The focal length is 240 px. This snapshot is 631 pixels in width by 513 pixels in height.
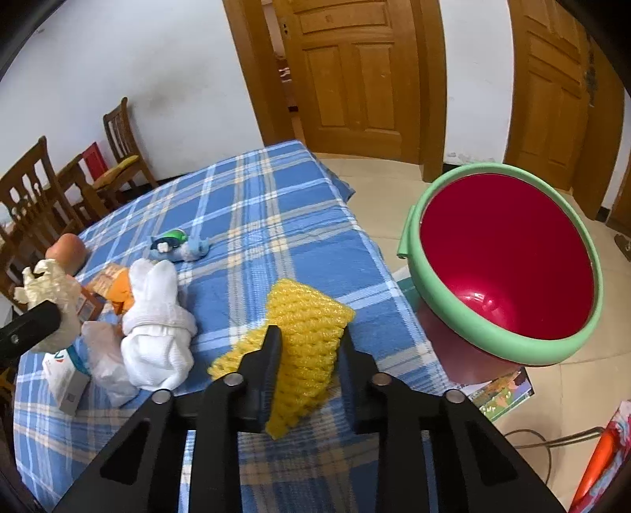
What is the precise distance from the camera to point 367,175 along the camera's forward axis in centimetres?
128.7

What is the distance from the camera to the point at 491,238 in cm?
29.8

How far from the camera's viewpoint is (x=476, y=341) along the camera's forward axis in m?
0.14

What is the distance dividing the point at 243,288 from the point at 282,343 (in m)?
0.07

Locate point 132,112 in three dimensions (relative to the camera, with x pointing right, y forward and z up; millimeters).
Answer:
(-1286, 1135, 1143)

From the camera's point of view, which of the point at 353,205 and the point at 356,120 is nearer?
the point at 353,205

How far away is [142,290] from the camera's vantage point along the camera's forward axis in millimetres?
127

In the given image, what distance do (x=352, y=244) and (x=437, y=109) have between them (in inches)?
44.62

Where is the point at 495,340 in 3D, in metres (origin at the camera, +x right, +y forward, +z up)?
(0.129, 0.128, -0.049)

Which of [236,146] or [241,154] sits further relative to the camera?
[236,146]

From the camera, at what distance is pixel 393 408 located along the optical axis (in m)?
0.06

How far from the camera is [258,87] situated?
3.207 ft

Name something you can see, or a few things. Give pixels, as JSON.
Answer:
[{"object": "yellow foam net", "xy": [312, 316]}]

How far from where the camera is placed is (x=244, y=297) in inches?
6.46

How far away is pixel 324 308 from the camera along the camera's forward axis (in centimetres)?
11.8

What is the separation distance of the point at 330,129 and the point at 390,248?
0.97 m

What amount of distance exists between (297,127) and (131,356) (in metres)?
1.79

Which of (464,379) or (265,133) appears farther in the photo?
(265,133)
